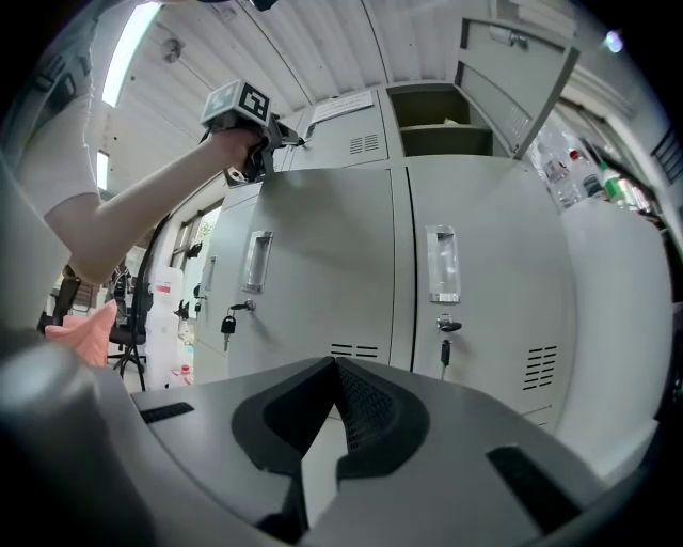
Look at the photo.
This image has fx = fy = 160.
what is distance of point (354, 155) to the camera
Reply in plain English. Relative to the camera, point (354, 155) sits at a depth of 0.305m.
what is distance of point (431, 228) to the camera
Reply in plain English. Relative to the camera, point (431, 228) sits at a depth of 0.210m.
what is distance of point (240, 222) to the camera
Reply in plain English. Relative to the camera, point (240, 222) sits at a depth of 0.404m.
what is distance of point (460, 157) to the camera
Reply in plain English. Relative to the camera, point (460, 157) sits at a depth of 0.216m.
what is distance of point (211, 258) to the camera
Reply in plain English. Relative to the camera, point (211, 258) sits at a depth of 0.433m.
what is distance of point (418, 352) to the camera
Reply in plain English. Relative to the camera, point (418, 352) sits at a depth of 0.187m.
